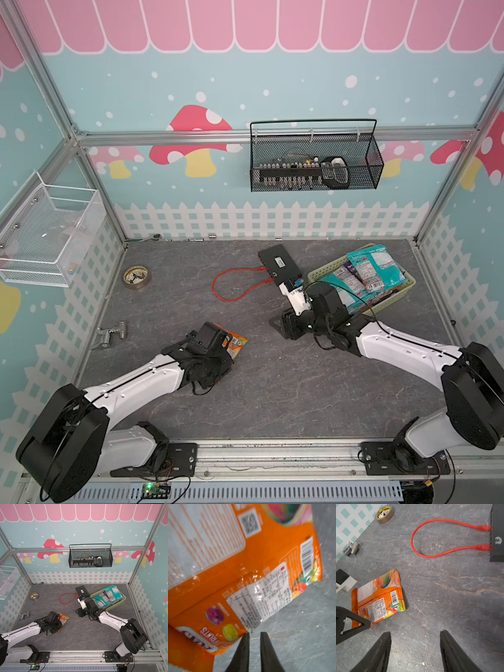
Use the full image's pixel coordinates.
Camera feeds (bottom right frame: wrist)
**How much lateral travel brings the tool tip in line with the orange fruit-printed candy bag seen at (381, 597)? Use millimetres.**
left 100 mm

**how far till the fingertips are even with the orange fruit-printed candy bag seen at (381, 597)
Use millimetres.**
about 170 mm

